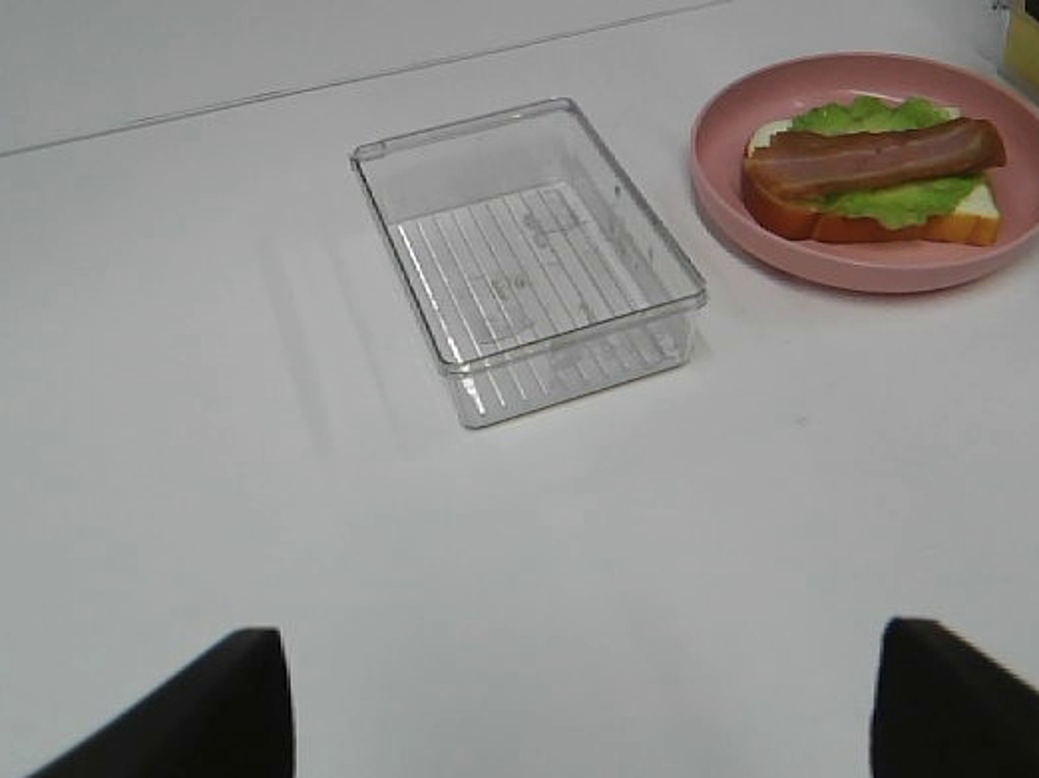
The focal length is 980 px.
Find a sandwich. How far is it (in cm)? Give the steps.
Position in the image: (864, 170)
Edges: (743, 167), (986, 171)
Span in the image = sqrt((986 - 743)^2 + (171 - 167)^2) = 243 px
Actual span: about 13.5 cm
Distance = focal length * actual span / span in the image = 980 * 13.5 / 243 = 54.4 cm
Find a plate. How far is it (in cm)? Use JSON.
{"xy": [789, 88], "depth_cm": 63.2}
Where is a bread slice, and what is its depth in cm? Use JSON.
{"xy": [974, 219], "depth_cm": 53.2}
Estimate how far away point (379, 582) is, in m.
0.420
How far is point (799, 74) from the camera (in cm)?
63.1
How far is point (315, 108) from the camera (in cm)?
66.6
